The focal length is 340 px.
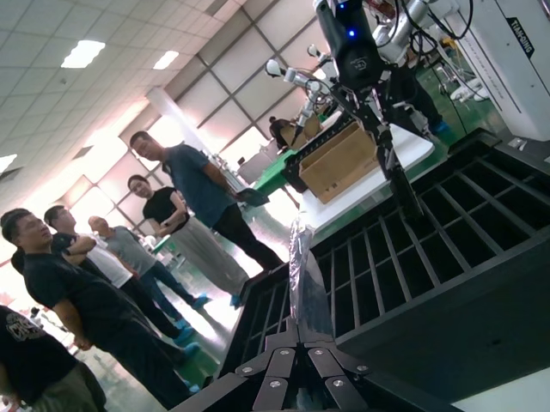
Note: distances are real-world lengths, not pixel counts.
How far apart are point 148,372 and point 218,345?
791mm

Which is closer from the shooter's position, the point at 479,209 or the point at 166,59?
the point at 479,209

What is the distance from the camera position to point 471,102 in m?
2.996

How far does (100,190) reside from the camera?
6533mm

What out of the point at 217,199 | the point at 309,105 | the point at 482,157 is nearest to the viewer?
the point at 482,157

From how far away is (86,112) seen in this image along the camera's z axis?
5260 mm

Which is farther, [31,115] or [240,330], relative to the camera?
[31,115]

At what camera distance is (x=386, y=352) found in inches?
15.71

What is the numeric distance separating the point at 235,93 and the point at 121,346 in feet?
18.164

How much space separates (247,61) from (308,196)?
17.990 feet

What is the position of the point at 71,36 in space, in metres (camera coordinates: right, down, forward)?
(-2.165, -1.806, 3.578)

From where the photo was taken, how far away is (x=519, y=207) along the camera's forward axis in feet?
1.480

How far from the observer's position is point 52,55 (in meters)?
3.609

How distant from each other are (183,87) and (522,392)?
7031mm

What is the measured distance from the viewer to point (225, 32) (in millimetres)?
6177

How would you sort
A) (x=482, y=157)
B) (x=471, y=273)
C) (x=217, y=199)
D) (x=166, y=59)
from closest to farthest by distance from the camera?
(x=471, y=273), (x=482, y=157), (x=217, y=199), (x=166, y=59)

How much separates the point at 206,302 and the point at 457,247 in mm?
3499

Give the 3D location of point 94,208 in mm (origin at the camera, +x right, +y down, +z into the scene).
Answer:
(-3491, 71, 6527)

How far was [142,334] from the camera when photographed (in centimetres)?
196.4

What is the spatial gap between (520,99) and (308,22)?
212.51 inches

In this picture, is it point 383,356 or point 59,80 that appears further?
point 59,80

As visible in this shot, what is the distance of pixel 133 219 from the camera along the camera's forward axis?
22.045 ft

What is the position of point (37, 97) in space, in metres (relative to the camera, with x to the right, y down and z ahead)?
(-2.877, -1.307, 4.063)
